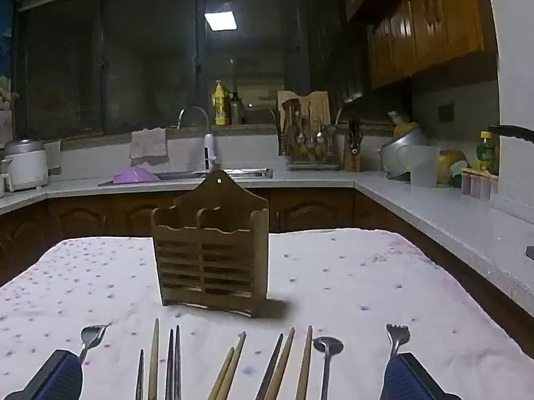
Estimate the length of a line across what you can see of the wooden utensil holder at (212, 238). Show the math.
Real span ≈ 19.0 cm
Edge pixels: (208, 307), (211, 171)
Span in pixels = √((211 − 208)² + (307 − 171)²) = 136 px
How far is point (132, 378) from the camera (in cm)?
34.5
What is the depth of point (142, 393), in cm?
32.3
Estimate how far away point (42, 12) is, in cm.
196.4
